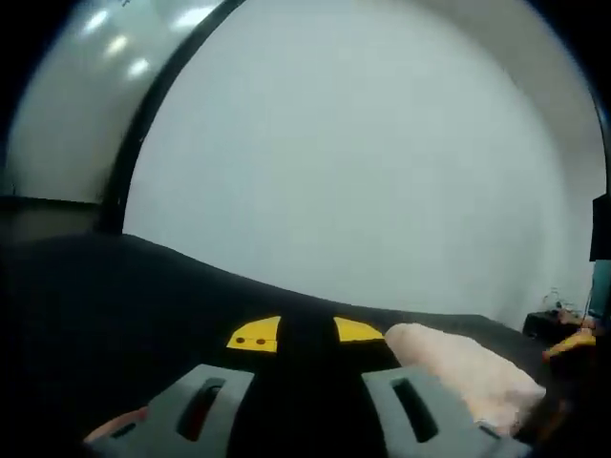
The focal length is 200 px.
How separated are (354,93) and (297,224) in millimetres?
387

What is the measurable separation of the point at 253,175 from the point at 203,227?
17.0 cm

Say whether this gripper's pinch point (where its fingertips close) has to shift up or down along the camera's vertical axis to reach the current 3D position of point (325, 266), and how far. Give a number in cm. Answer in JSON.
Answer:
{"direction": "down", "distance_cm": 3.4}

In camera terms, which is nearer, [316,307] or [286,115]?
[316,307]

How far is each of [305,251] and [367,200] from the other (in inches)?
7.26

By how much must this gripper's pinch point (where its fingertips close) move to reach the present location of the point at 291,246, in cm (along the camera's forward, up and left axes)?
(32.6, 1.3, 3.7)

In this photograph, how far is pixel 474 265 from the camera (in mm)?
499

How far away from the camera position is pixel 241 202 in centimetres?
43.6

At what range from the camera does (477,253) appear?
49.7 centimetres

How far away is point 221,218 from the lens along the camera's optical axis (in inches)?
17.08

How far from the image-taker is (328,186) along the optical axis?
451 mm

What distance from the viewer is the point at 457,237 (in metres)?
0.486

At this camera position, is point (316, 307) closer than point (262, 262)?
Yes

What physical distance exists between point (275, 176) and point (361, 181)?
199mm

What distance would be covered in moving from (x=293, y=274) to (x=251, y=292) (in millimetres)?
115

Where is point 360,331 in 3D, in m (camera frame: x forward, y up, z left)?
(0.093, -0.052, -0.026)

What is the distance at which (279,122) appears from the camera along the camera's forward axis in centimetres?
43.5

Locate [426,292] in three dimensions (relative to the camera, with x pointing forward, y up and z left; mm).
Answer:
(486, -178, -330)

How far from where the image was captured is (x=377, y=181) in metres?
0.460

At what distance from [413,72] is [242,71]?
550 millimetres

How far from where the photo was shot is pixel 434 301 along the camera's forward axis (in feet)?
1.609

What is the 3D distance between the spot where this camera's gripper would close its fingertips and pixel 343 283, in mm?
357

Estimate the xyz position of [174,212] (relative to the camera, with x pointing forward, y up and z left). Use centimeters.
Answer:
(42.0, 4.3, 33.5)

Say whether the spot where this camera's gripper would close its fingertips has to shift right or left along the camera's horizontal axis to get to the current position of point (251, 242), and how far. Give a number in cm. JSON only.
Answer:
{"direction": "left", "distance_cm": 12.8}
